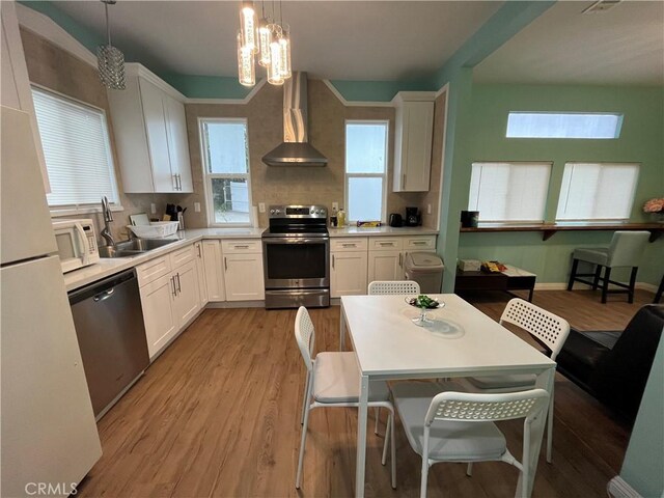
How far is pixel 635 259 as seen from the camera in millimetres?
3254

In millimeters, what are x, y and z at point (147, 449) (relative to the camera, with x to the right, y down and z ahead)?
(-1019, 1111, 1467)

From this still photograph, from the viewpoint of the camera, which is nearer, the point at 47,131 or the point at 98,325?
the point at 98,325

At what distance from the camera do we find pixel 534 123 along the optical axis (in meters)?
3.56

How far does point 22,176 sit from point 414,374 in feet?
5.47

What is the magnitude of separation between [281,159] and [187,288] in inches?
68.2

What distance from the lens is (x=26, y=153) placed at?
1021 mm

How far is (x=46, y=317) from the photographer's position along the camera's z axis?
1080 millimetres

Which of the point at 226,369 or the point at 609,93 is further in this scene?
the point at 609,93

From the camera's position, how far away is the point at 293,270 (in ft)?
10.4

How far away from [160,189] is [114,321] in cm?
160

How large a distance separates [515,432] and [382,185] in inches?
116

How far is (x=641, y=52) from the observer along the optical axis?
2.65 meters

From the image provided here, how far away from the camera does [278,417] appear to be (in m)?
1.68

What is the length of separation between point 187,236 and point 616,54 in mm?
4885

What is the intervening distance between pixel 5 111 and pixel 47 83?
154 centimetres

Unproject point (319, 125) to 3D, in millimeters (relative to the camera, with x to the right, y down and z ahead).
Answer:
(-171, -1633, 3492)

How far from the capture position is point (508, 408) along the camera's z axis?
869 millimetres

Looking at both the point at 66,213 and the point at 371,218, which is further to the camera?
the point at 371,218

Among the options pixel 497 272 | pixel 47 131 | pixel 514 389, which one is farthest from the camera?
pixel 497 272

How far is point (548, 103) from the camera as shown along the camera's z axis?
3496 millimetres

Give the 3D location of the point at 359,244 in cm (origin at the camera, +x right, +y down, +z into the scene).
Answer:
(33, -6, 320)

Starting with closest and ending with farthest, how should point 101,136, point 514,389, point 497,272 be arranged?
point 514,389, point 101,136, point 497,272
